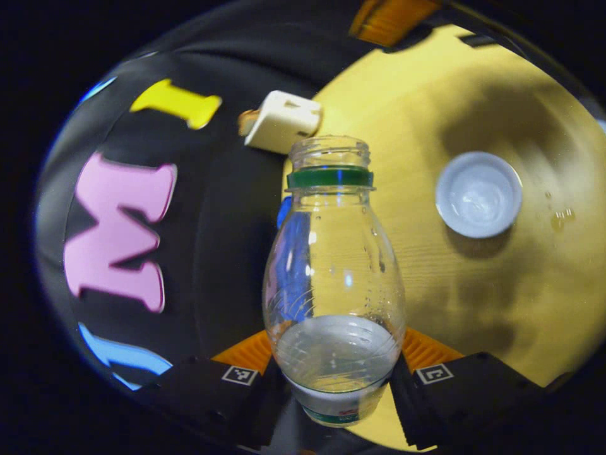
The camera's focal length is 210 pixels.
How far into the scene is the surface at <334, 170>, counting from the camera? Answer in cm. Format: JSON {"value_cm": 7.5}
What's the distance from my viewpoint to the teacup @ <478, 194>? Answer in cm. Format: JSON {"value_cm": 11.6}
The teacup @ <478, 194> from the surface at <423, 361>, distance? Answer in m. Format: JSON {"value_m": 0.147}
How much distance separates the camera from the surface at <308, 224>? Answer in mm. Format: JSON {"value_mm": 79}
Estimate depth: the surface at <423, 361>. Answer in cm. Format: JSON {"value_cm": 6.3}
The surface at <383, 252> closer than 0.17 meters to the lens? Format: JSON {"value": true}
